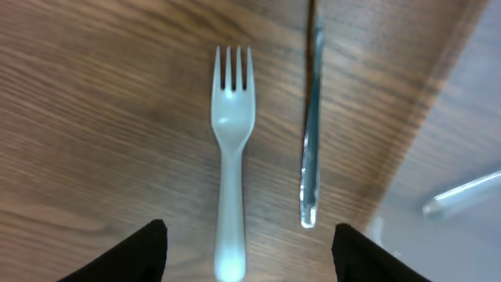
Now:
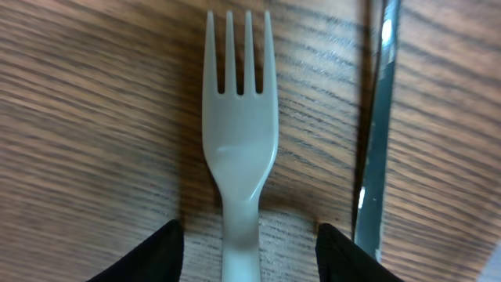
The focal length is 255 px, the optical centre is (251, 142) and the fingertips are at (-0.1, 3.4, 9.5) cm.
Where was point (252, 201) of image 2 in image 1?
[238, 154]
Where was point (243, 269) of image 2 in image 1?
[232, 193]
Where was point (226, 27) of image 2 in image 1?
[227, 53]
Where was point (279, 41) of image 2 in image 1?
[257, 60]
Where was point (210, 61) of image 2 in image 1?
[217, 71]
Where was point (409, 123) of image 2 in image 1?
[333, 111]
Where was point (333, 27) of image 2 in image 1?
[289, 54]
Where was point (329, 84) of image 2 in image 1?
[287, 86]
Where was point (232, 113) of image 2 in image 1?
[228, 100]
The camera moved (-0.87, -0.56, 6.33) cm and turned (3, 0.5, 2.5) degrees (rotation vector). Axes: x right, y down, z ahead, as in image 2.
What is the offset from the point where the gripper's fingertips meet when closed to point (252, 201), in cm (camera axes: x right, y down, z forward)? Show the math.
Same point in image 1: (238, 154)
Lens distortion: small
Corrected for the turn = (238, 154) rotated by (-3, -0.5, -2.5) degrees = (237, 168)
Shift in y = 168 - 201 = -33 px
Pixels from centre = 168 - 142 = 26 px
Depth = (focal length * move down - pixels from centre * move ahead) / shift = (255 * (-0.56) - 26 * 6.33) / (-33) = (-142.8 - 164.58) / (-33) = -307.38 / (-33) = 9.3 cm
Right of the camera = (x - centre x) * depth / focal length = (252 - 251) * 9.3 / 255 = 0.0 cm
Down from the camera = (y - centre y) * depth / focal length = (201 - 142) * 9.3 / 255 = 2.2 cm
From the fingertips = (right, down, depth) - fingertips = (0.0, 2.2, 9.3) - (-0.1, 3.4, 9.5) = (0.1, -1.2, -0.2) cm
Would closing now pinch that exact spot? maybe
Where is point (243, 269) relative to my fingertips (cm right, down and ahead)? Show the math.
Same point in image 1: (232, 193)
Lens distortion: small
Corrected for the turn = (232, 193) rotated by (-3, -0.5, -2.5) degrees = (232, 208)
Shift in y = 208 - 269 = -61 px
Pixels from centre = 208 - 142 = 66 px
Depth = (focal length * move down - pixels from centre * move ahead) / shift = (255 * (-0.56) - 66 * 6.33) / (-61) = (-142.8 - 417.78) / (-61) = -560.58 / (-61) = 9.2 cm
Right of the camera = (x - centre x) * depth / focal length = (243 - 251) * 9.2 / 255 = -0.3 cm
Down from the camera = (y - centre y) * depth / focal length = (269 - 142) * 9.2 / 255 = 4.6 cm
From the fingertips = (right, down, depth) - fingertips = (-0.3, 4.6, 9.2) - (-0.1, 3.4, 9.5) = (-0.2, 1.2, -0.3) cm
Would closing now pinch that exact spot? yes
